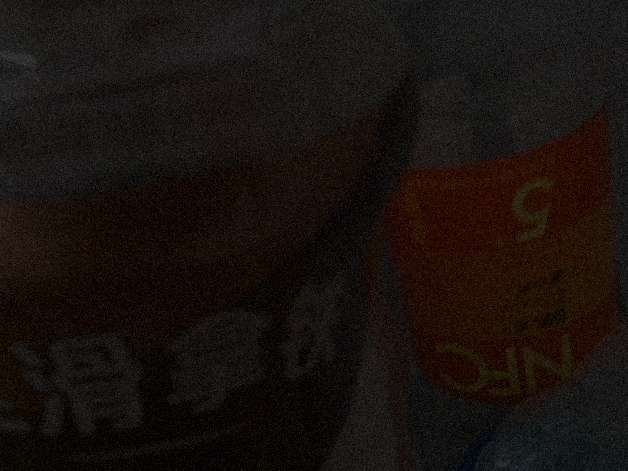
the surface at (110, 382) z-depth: 5.1 cm
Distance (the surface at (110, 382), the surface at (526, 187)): 14.1 cm
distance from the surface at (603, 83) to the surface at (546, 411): 7.9 cm
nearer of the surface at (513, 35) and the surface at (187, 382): The surface at (187, 382)
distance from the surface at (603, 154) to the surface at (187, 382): 15.3 cm
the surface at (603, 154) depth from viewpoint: 18.3 cm
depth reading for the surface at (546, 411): 15.7 cm
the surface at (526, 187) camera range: 17.5 cm
